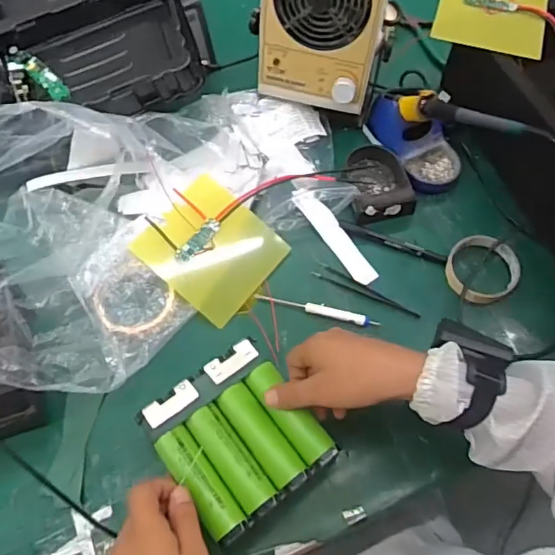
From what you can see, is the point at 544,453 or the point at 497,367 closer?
the point at 544,453

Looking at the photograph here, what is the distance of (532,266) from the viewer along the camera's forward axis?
0.62 meters

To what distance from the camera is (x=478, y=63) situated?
67.1 centimetres

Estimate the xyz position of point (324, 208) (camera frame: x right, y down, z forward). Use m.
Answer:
(0.057, -0.084, 0.649)

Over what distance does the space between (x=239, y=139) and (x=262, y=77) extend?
0.08 m

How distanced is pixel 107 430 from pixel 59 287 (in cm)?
15.6

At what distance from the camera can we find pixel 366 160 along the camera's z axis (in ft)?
2.31

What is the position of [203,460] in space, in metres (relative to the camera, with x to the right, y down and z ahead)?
(-0.066, 0.163, 0.475)

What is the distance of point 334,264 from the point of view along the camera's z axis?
64.1 centimetres

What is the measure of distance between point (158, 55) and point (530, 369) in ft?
1.80

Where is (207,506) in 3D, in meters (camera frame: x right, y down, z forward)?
(-0.060, 0.196, 0.456)

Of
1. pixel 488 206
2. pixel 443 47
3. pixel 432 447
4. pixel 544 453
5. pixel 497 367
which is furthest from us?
pixel 443 47

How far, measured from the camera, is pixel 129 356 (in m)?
0.55

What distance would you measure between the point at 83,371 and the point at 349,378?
0.26 metres

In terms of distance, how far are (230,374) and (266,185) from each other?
0.28 meters

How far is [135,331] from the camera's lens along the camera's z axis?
0.57 m

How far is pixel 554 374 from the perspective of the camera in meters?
0.45

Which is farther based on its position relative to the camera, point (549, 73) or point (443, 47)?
point (443, 47)

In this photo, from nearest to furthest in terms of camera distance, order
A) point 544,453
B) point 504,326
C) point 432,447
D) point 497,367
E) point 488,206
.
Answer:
1. point 544,453
2. point 497,367
3. point 432,447
4. point 504,326
5. point 488,206

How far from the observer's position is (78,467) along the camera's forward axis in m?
0.53

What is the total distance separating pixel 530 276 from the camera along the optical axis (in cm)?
61.4

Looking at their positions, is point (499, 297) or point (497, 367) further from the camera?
point (499, 297)

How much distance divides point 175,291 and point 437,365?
0.982ft
